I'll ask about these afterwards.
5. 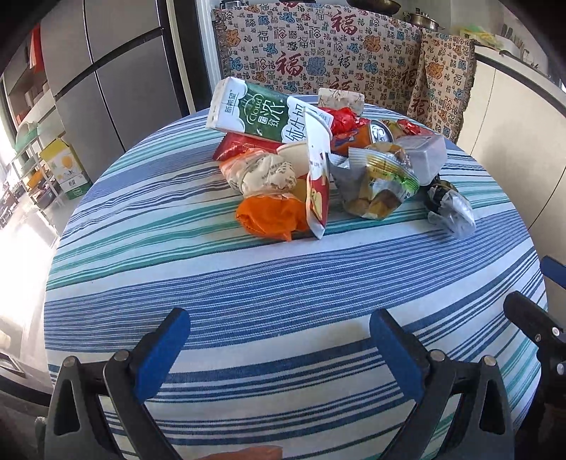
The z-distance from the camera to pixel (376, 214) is 15.8 centimetres.
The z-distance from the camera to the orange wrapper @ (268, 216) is 14.0 centimetres.
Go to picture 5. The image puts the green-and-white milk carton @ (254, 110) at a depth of 15.7 centimetres.
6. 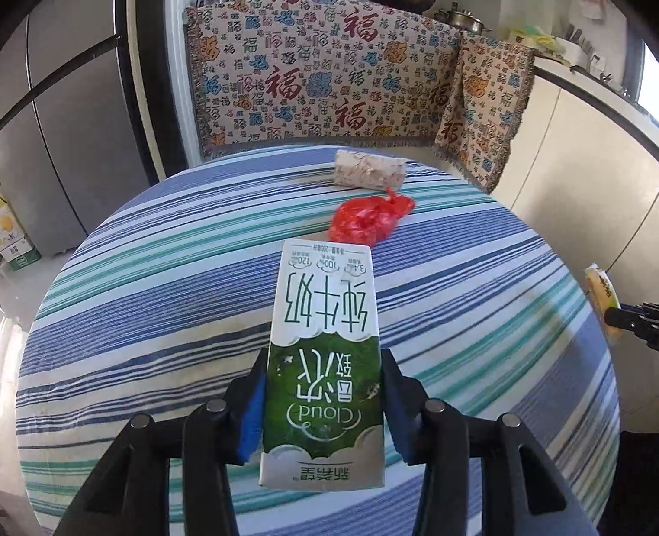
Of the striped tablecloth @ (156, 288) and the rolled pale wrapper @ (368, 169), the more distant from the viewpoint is the rolled pale wrapper.
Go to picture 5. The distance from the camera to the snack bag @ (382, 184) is 12.9 centimetres.
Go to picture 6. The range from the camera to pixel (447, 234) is 27.6 centimetres.
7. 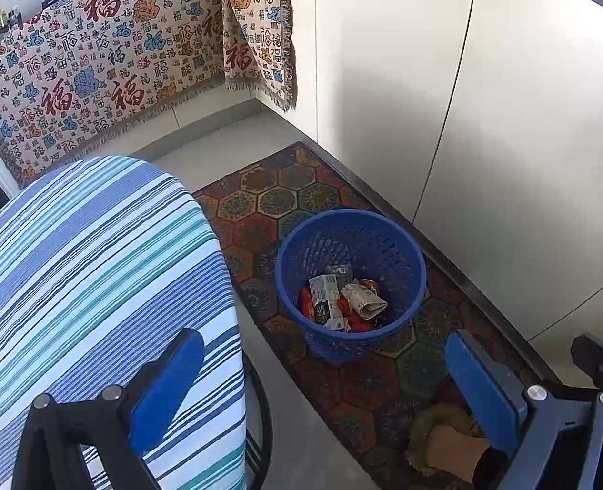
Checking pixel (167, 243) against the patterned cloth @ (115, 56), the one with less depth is pixel (167, 243).
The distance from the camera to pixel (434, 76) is 42.2 centimetres.
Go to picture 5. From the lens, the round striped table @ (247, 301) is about 13.0 centimetres away.
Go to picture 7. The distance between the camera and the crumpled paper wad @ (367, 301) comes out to 58.1 centimetres.
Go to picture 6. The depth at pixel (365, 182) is 29.4 centimetres.
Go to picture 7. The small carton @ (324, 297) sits 63.2 centimetres from the camera.
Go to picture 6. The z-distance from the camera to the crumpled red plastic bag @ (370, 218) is 23.1 centimetres.
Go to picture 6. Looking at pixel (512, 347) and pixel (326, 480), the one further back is pixel (512, 347).
